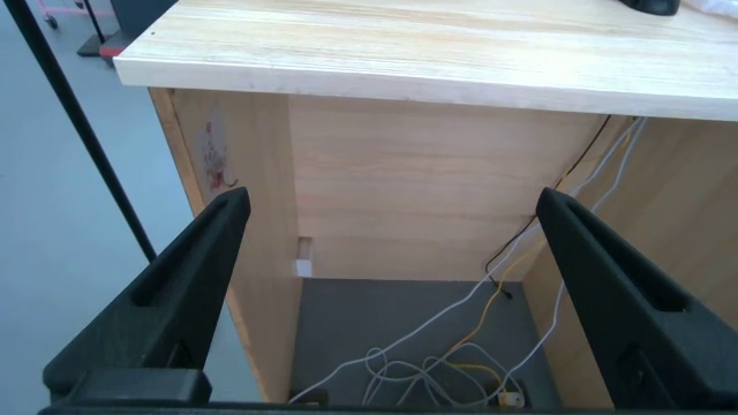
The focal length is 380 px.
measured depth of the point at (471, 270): 1.22 m
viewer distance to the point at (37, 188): 1.50 m
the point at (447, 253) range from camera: 1.15 m
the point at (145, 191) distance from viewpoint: 1.63 m
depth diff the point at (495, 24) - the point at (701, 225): -0.35 m
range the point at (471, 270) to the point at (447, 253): 0.13 m
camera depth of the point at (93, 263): 1.32 m
